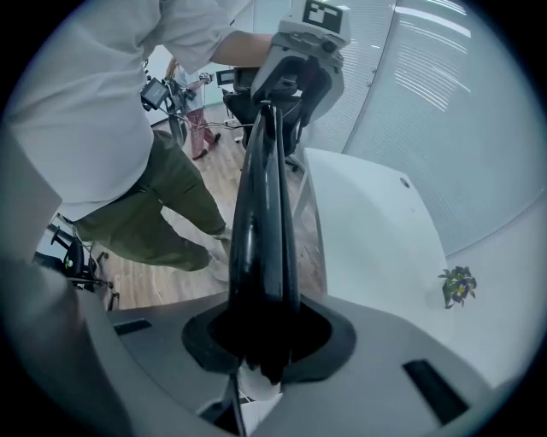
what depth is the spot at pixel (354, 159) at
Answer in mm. 472 mm
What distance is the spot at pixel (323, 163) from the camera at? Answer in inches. 16.9 in
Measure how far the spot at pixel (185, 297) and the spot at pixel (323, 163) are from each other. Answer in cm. 127.3 cm
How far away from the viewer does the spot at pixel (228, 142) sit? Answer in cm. 183.0 cm
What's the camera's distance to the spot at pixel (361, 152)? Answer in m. 0.806 m
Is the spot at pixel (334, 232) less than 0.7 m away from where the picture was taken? yes
